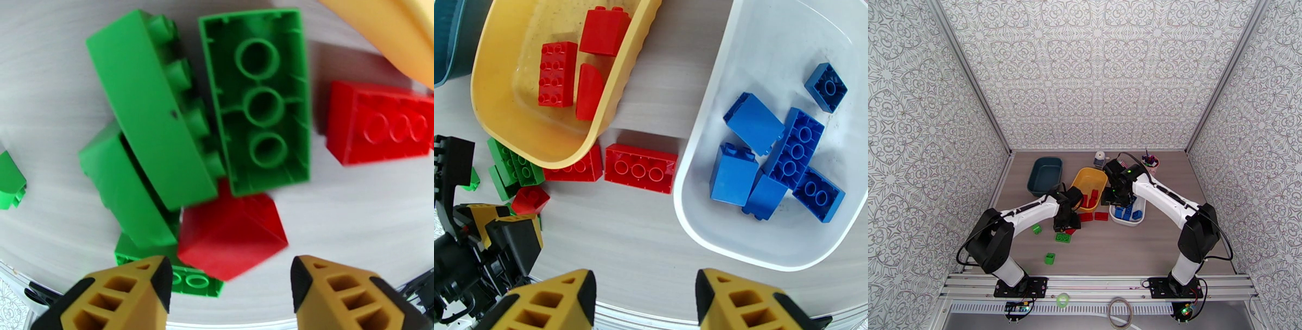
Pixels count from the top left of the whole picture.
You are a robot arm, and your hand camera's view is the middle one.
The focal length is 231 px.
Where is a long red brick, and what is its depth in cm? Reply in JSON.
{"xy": [640, 168], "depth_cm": 20.5}
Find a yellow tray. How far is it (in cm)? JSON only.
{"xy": [510, 117], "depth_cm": 20.2}
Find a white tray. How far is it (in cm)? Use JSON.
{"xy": [770, 43], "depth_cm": 15.4}
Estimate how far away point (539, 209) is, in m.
0.259
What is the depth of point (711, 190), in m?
0.180
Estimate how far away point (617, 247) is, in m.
0.265
